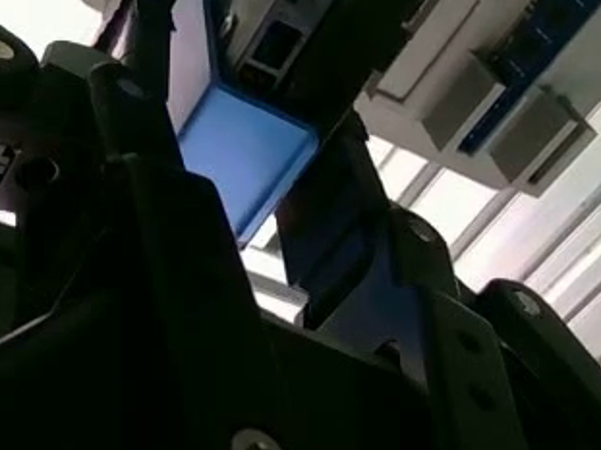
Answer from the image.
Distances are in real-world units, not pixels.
1. How far is pixel (325, 182) located from pixel (526, 186)? Tell me briefly.
Approximately 20.0 cm.
2. How far is pixel (155, 234) located from pixel (288, 49)? Tell me briefly.
Approximately 5.1 cm.
3. How far is pixel (157, 192) located from pixel (223, 159)? Tell me briefly.
Approximately 4.1 cm.
4. Camera distance of pixel (288, 49)? Answer in a sentence.
Pixel (288, 49) sits about 12.5 cm away.
5. From the camera's point of view, is pixel (526, 186) or pixel (178, 76) farther away? Answer in a sentence.
The more distant is pixel (526, 186).
6. Which one is less deep in the scene, pixel (157, 192) or pixel (223, 159)? Answer in a sentence.
That's pixel (157, 192).
7. Does pixel (325, 182) lie beyond 6 cm of the camera? Answer yes or no.
Yes
8. Pixel (155, 234) is how far from the camera? Tell me briefly.
Around 8.6 cm.
